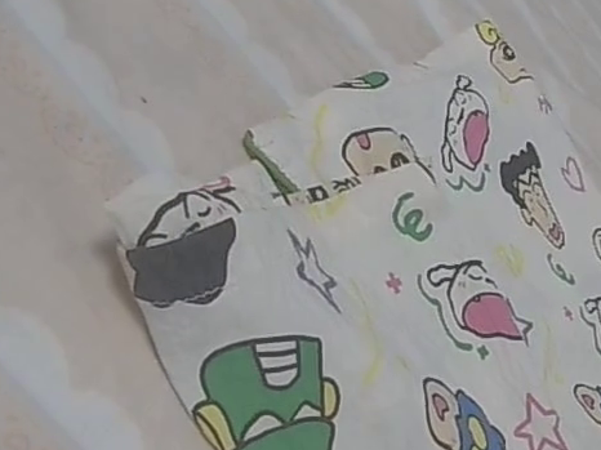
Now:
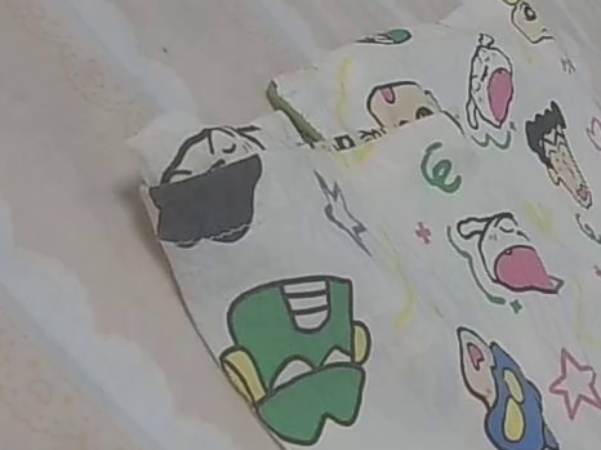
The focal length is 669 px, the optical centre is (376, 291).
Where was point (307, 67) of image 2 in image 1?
[284, 115]
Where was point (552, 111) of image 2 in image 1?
[527, 151]
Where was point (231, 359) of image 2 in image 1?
[203, 412]
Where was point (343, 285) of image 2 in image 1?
[313, 343]
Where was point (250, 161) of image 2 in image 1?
[225, 225]
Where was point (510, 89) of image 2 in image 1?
[485, 131]
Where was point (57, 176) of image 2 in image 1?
[36, 231]
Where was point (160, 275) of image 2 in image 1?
[136, 331]
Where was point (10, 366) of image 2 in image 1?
out of view
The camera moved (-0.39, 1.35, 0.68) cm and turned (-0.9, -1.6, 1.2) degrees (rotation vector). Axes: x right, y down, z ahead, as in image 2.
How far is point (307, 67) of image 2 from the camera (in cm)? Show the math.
Same point in image 1: (284, 115)
Lens distortion: too large to triangulate
Estimated depth ≈ 25.3 cm
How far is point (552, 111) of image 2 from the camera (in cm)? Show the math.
Same point in image 1: (527, 151)
Lens distortion: too large to triangulate
Estimated depth ≈ 36.0 cm
